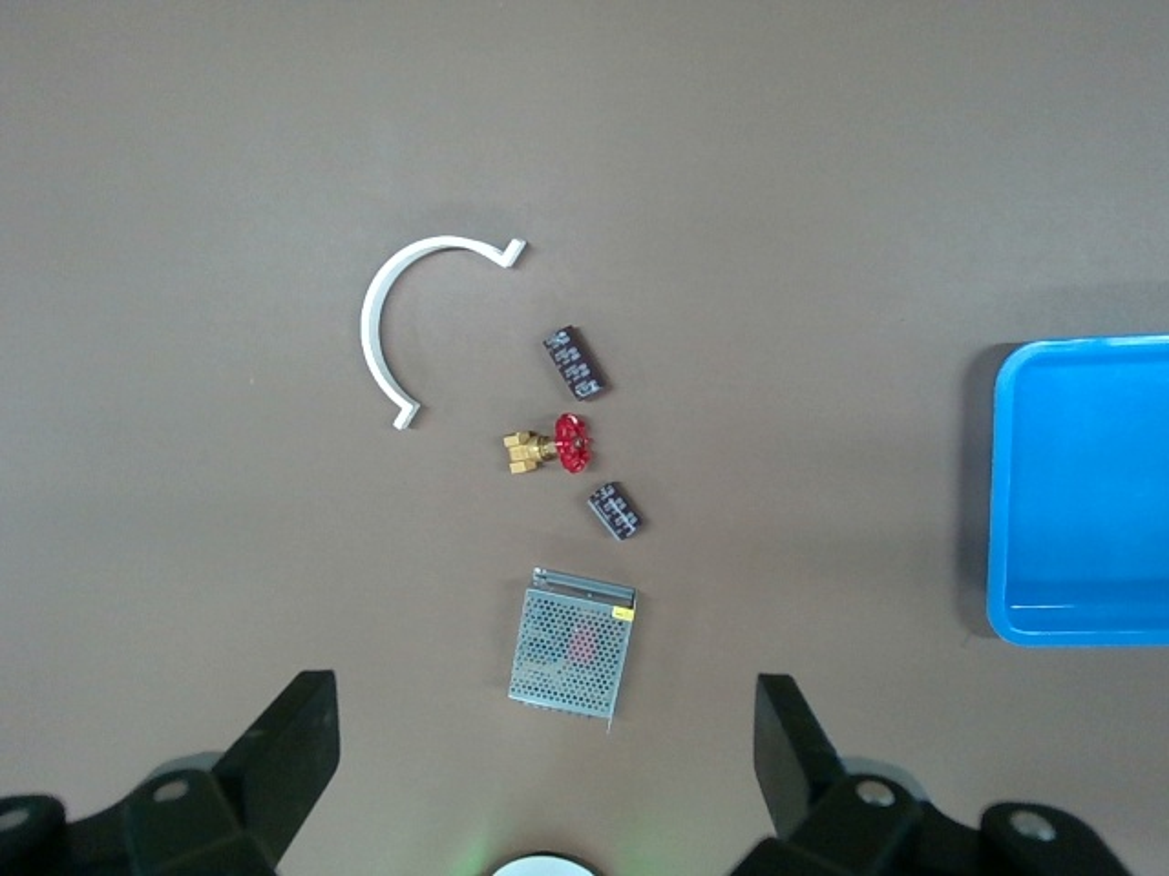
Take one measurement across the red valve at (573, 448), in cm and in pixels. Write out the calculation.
True size ≈ 5.0 cm
Opposite edges: (570, 413), (575, 471)
Size in pixels = √((575 - 570)² + (471 - 413)²) = 58 px
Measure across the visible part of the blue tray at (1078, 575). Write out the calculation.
True size ≈ 26.0 cm
Opposite edges: (1078, 340), (1078, 645)
Size in pixels = 645 - 340 = 305 px
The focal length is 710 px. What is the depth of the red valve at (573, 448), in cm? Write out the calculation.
Distance = focal length · true size / size in pixels = 710 · 5.0 / 58 = 61.2 cm
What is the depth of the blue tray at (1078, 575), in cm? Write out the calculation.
Distance = focal length · true size / size in pixels = 710 · 26.0 / 305 = 60.5 cm
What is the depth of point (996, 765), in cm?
65.8
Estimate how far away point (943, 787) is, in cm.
66.6
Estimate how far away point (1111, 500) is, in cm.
60.9
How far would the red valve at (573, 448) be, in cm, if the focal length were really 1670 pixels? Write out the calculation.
Distance = focal length · true size / size in pixels = 1670 · 5.0 / 58 = 144.0 cm
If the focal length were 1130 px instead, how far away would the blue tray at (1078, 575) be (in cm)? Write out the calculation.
Distance = focal length · true size / size in pixels = 1130 · 26.0 / 305 = 96.3 cm
